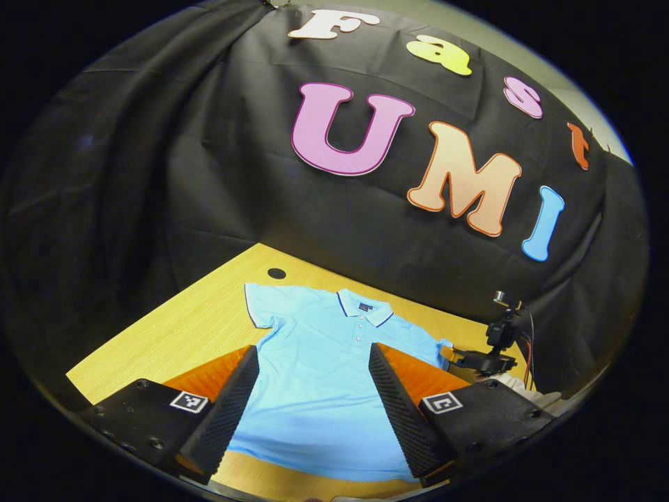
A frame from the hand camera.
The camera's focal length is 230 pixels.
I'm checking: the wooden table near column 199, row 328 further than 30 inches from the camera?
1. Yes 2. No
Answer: 2. No
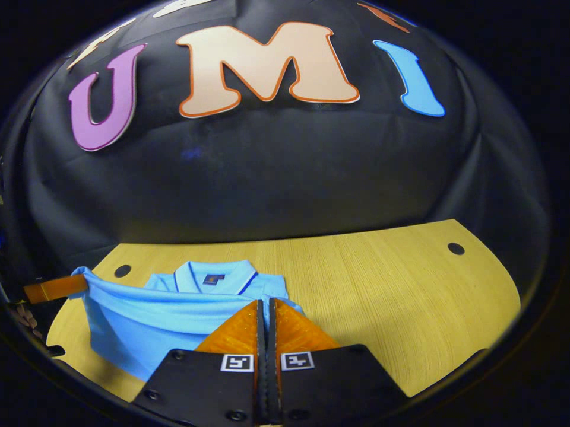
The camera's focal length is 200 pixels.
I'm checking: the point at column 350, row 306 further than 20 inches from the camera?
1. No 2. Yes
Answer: 1. No
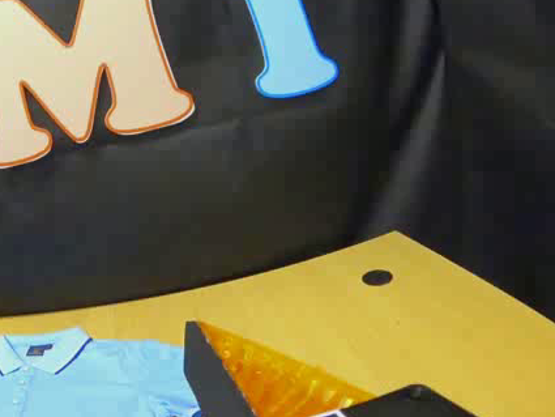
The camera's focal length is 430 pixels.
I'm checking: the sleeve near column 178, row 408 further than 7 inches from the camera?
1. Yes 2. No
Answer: 1. Yes
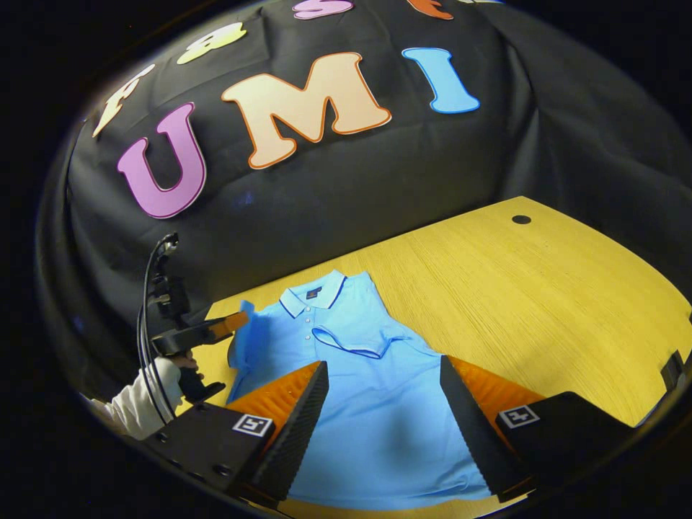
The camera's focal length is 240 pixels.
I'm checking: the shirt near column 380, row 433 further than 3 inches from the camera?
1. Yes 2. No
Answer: 1. Yes
